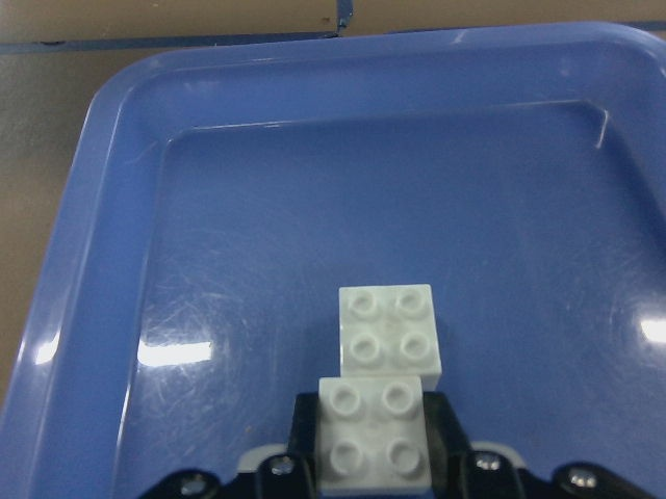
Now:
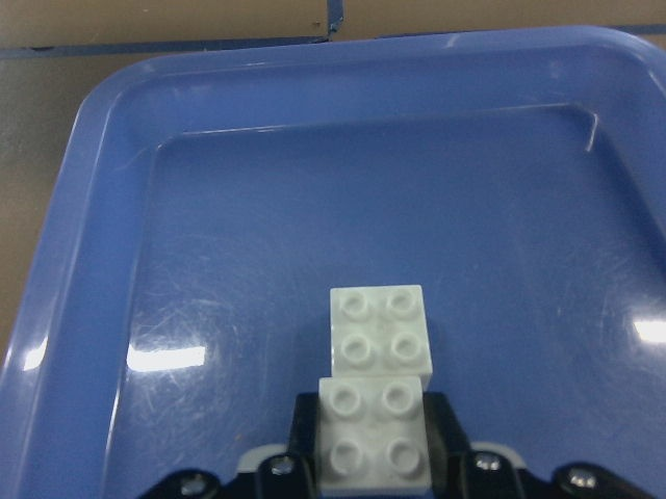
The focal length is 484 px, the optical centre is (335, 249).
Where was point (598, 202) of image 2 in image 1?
[608, 199]
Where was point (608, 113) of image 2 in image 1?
[618, 110]
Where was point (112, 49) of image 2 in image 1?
[123, 44]
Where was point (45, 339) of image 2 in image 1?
[58, 331]
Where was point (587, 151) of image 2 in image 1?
[597, 147]
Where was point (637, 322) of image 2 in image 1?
[646, 319]
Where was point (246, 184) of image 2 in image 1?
[255, 179]
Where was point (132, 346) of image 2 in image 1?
[143, 339]
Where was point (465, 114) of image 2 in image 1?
[475, 110]
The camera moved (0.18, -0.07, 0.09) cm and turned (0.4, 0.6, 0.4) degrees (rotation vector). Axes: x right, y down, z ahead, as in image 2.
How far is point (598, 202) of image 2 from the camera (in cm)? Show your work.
Same point in image 1: (608, 199)
Lens distortion: small
Without the rotation = (608, 199) rotated by (-0.4, -0.6, -0.4) degrees = (601, 201)
Shift in x = 601 − 598 = 3 px, too small to triangulate
Estimated depth ≈ 21.0 cm
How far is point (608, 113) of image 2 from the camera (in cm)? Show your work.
Same point in image 1: (618, 110)
Lens distortion: small
Without the rotation = (618, 110) rotated by (-0.4, -0.6, -0.4) degrees = (610, 113)
Shift in x = 610 − 608 = 2 px, too small to triangulate
Estimated depth ≈ 23.3 cm
